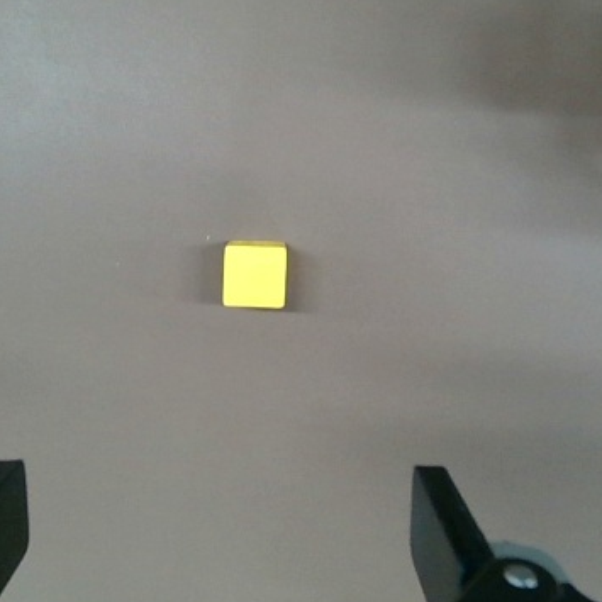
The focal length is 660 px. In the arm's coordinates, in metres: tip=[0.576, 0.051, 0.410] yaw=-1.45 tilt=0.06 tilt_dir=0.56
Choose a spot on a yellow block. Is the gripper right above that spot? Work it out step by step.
Yellow block: pixel (255, 265)
Where the gripper would land: (263, 291)
Error right in the image ≈ -0.007 m
Error up in the image ≈ 0.021 m
Image right, in the arm's axes = (cos(yaw), sin(yaw)) = (cos(-1.45), sin(-1.45)) = (0.121, -0.993)
Image up, in the arm's axes = (-sin(yaw), cos(yaw)) = (0.993, 0.121)
Move = error right × image right + error up × image up = -0.007 × (0.121, -0.993) + 0.021 × (0.993, 0.121) = (0.020, 0.009) m
Target = tip + move = (0.576, 0.051) + (0.020, 0.009) = (0.596, 0.060) m
Length of the move = √(0.020² + 0.009²) = 0.022 m
Lined up (within 0.02 m)? 0.022 ≥ 0.02, so no
